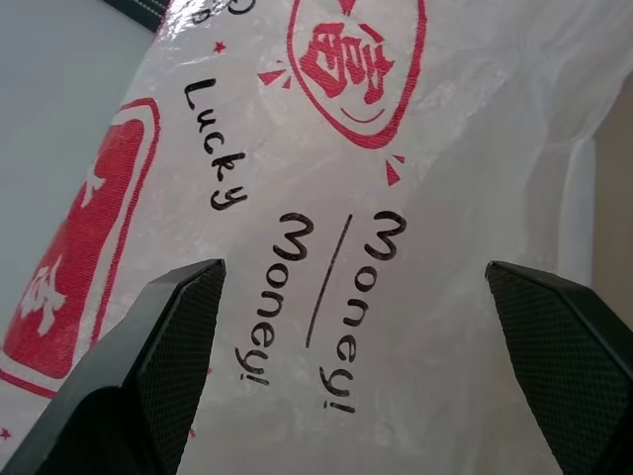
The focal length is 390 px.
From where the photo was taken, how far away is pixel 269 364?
13.8cm

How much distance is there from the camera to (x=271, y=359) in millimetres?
138

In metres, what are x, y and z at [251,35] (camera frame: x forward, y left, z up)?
(0.166, 0.028, 0.087)

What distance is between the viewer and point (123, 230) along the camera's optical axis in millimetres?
157

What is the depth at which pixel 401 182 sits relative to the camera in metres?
0.143

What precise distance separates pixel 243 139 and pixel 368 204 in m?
0.055

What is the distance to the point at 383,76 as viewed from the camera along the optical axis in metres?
0.154

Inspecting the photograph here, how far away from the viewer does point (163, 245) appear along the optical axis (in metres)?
0.152

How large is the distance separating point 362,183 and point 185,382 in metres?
0.092

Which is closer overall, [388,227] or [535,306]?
[535,306]

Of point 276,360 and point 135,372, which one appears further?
point 276,360

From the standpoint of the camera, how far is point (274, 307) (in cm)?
14.0

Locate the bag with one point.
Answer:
[475, 148]

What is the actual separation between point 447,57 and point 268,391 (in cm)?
14.4

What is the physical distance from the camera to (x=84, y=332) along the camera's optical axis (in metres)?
0.150

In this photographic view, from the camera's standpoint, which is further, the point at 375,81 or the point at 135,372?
the point at 375,81

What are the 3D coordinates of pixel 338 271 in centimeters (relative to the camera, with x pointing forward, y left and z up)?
(13.9, -0.8, -1.1)

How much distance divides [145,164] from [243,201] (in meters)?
0.049
